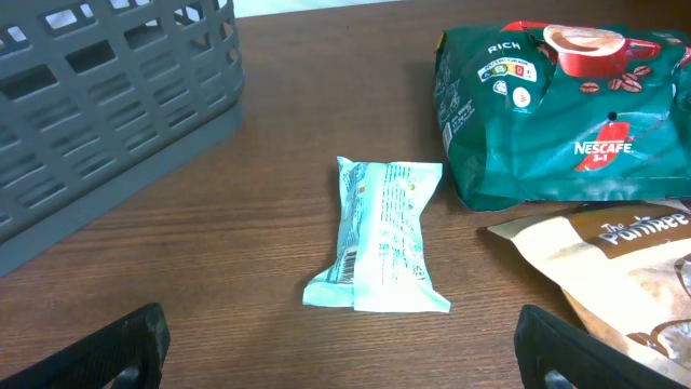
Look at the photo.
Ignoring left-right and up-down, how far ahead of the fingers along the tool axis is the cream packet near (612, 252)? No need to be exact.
4 in along the approach axis.
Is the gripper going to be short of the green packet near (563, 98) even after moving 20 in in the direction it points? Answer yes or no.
No.
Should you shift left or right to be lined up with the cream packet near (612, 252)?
Confirmed: right.
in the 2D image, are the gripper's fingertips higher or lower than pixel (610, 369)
In the 2D image, the gripper's fingertips appear higher than pixel (610, 369).
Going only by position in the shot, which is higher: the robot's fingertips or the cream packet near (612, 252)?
The cream packet near (612, 252) is higher in the shot.
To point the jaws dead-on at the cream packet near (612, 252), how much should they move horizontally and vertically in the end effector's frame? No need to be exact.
The gripper should go 6 in right and 2 in down.
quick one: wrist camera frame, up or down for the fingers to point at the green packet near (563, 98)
Move up in the image.
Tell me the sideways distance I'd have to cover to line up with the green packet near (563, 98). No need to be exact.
Around 6 in right.
